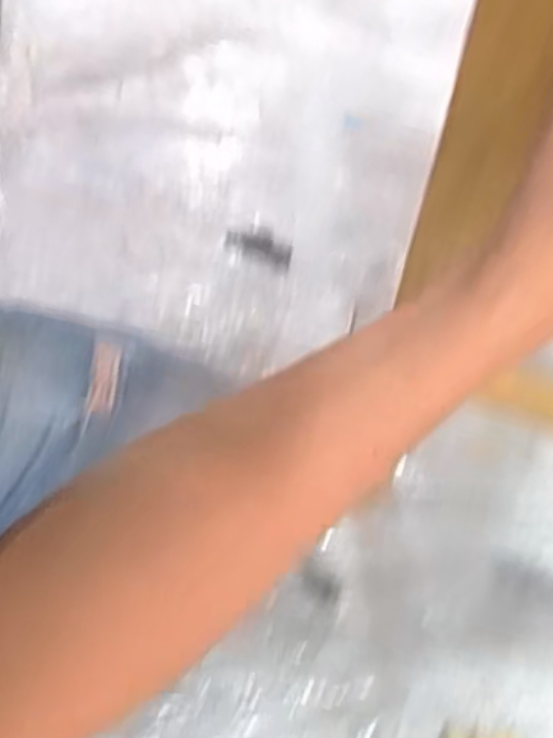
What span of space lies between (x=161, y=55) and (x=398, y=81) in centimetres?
24.7

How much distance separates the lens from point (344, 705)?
0.665 meters

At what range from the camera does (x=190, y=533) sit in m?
0.275

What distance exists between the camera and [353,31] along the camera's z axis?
97.1 centimetres

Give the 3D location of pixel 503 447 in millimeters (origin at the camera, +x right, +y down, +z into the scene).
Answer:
(196, 68, 743)

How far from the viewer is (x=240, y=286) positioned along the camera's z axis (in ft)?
2.743

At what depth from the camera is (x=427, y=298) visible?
284mm

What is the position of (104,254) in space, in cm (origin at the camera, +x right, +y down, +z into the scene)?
(-16.5, -10.8, 86.0)

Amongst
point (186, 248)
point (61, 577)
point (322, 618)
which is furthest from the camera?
point (186, 248)

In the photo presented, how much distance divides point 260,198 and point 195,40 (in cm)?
19.6

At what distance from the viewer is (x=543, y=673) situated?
68.1cm

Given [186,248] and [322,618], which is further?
[186,248]

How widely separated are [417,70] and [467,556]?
1.721 feet

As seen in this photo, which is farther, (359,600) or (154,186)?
(154,186)

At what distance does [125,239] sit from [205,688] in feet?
1.397

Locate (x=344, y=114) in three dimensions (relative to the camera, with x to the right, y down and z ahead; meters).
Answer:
(0.070, -0.258, 0.927)

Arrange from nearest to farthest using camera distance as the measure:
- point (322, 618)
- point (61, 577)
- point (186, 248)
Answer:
point (61, 577) → point (322, 618) → point (186, 248)

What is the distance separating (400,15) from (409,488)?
0.533 metres

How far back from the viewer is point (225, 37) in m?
0.951

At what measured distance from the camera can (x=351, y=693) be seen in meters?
0.669

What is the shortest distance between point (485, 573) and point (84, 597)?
0.515 meters

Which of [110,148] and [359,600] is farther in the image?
[110,148]

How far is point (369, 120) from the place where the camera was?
3.036ft
